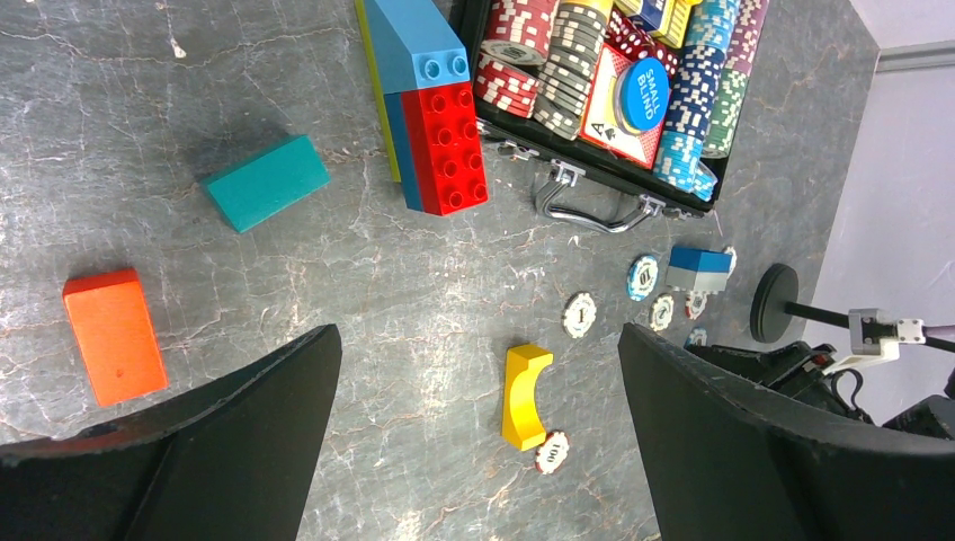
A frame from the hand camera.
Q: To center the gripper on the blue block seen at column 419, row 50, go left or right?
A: Left
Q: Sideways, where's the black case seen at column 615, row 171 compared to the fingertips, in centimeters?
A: 10.0 cm right
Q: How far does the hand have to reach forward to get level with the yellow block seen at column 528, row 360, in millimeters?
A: 98 mm
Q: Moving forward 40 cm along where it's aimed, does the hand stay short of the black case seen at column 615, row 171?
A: Nope
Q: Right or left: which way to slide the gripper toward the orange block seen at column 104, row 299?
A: Left
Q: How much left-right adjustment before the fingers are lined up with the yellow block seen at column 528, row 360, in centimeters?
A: 3.4 cm right
